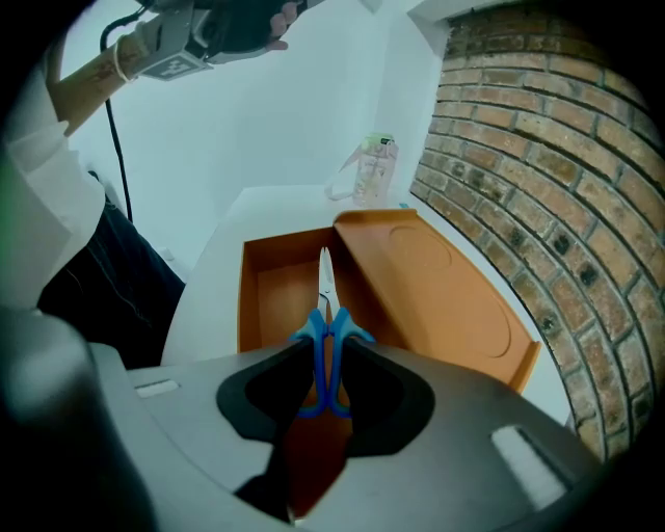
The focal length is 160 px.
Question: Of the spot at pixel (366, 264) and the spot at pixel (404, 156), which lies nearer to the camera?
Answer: spot at pixel (366, 264)

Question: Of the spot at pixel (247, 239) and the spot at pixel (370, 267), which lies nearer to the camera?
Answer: spot at pixel (370, 267)

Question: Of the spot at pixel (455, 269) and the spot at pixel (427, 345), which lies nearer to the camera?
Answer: spot at pixel (427, 345)

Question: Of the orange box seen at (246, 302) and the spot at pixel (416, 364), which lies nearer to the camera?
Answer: spot at pixel (416, 364)

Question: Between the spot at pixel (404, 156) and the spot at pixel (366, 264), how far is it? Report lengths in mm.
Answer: 553

